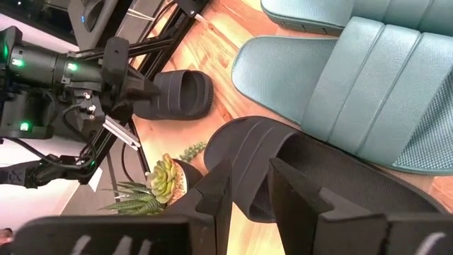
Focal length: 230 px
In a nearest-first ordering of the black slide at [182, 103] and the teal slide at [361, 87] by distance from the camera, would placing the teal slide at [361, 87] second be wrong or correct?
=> wrong
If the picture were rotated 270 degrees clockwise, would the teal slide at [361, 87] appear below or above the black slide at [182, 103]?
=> above
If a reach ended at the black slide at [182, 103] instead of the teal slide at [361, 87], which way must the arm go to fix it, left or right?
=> right
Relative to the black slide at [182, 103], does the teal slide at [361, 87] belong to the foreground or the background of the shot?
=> the foreground
